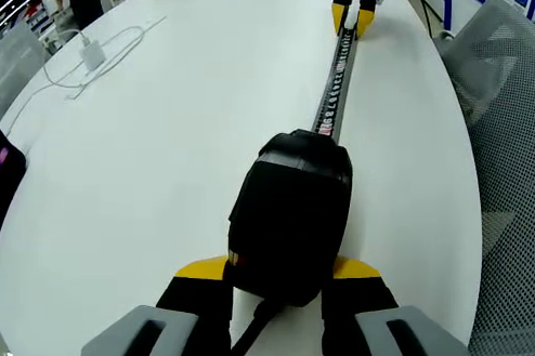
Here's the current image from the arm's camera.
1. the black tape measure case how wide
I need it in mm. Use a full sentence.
A grasp on the black tape measure case requires a jaw opening of about 39mm.
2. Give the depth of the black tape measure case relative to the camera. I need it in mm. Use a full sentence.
The picture puts the black tape measure case at a depth of 75mm.
